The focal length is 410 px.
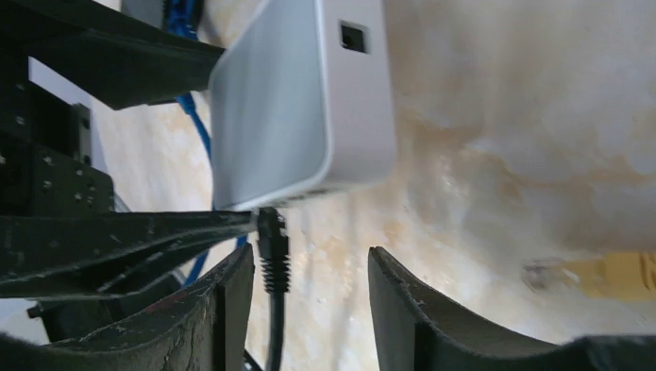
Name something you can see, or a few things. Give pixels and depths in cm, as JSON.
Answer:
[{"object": "black plug", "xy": [273, 241], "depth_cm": 15.6}]

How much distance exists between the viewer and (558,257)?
0.416 feet

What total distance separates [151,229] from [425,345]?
0.367ft

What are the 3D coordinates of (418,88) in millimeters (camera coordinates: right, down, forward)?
(33, -35, 150)

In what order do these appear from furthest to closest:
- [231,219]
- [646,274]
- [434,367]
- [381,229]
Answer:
[381,229]
[231,219]
[646,274]
[434,367]

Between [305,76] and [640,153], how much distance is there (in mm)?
89

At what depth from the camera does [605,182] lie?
11.1 cm

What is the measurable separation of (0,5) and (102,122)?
497 millimetres

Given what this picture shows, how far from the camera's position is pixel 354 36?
0.114 m

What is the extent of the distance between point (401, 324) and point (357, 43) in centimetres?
7.4

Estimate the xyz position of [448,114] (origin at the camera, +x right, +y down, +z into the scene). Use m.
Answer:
(0.042, -0.024, 0.143)

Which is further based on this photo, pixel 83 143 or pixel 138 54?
pixel 83 143

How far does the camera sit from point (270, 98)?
135 millimetres

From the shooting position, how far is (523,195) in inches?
5.13

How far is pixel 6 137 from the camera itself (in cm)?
14.7

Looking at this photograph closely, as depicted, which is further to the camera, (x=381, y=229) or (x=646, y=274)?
(x=381, y=229)

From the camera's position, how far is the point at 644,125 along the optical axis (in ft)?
0.333

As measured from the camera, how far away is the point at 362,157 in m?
0.108
